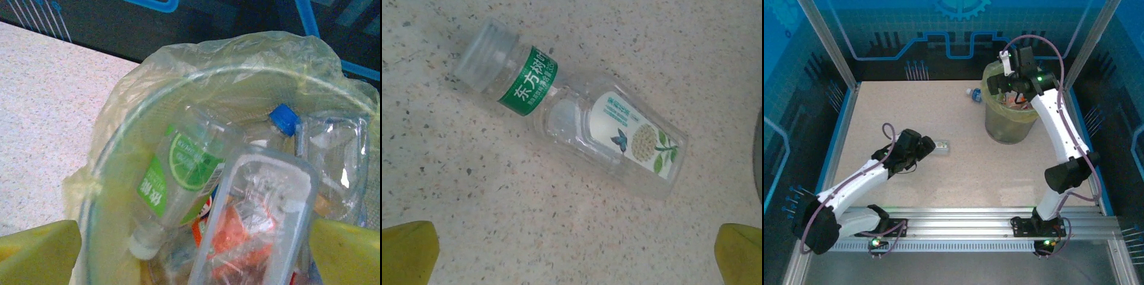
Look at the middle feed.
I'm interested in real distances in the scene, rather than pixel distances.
point (467, 283) to point (647, 74) dist: 222 mm
distance camera to point (534, 184): 210 mm
line length point (683, 195) to point (657, 171): 122 mm
point (683, 195) z distance from camera: 292 mm
farthest of point (663, 129) and point (647, 74): Point (647, 74)
